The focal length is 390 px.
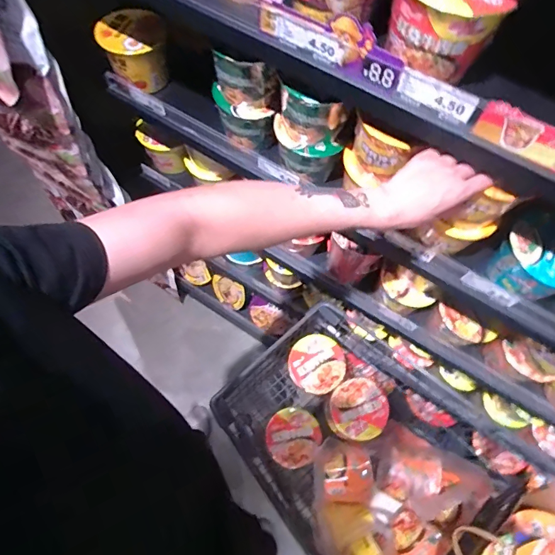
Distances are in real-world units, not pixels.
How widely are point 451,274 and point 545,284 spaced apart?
0.14 m

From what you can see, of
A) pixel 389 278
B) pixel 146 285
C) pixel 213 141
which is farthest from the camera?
pixel 146 285

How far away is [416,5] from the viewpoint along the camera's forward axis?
40.3 centimetres

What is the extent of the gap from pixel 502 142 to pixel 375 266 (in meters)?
0.42

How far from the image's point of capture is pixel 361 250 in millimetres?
765

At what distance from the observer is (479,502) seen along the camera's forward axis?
79.2 centimetres

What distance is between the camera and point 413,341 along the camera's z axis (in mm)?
921

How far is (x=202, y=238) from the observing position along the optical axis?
408mm

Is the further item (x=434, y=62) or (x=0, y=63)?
(x=0, y=63)

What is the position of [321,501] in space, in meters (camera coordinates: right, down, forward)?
(0.098, 0.496, 0.870)

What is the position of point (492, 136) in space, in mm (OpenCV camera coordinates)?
(245, -161, 448)

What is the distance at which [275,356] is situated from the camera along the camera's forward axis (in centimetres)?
101.7

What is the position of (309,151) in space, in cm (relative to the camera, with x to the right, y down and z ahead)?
(5.4, -20.9, 65.2)

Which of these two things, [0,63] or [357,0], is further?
[0,63]

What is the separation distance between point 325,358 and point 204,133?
0.55 m

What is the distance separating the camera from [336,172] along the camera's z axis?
73.3cm

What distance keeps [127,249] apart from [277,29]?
0.35 meters

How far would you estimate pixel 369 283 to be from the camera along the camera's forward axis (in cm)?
94.4

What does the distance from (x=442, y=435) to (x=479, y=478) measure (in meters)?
0.54

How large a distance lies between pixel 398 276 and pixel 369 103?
0.39 meters

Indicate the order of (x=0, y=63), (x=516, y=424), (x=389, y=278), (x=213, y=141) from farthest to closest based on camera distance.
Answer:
(x=516, y=424)
(x=389, y=278)
(x=213, y=141)
(x=0, y=63)

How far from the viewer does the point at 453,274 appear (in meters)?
0.68
